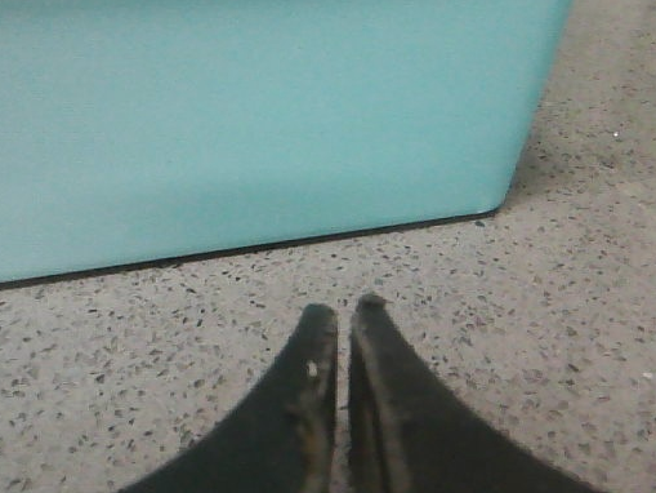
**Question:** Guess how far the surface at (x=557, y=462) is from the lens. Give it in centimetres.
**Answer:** roughly 15.1 centimetres

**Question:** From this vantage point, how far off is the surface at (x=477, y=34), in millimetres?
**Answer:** roughly 166 millimetres

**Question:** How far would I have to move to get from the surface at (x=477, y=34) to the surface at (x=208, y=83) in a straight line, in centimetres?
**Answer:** roughly 7.2 centimetres

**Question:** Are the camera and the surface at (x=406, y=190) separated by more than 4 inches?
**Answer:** yes

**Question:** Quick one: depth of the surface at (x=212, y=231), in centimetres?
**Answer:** roughly 19.2 centimetres

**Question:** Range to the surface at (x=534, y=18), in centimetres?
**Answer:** roughly 16.6 centimetres

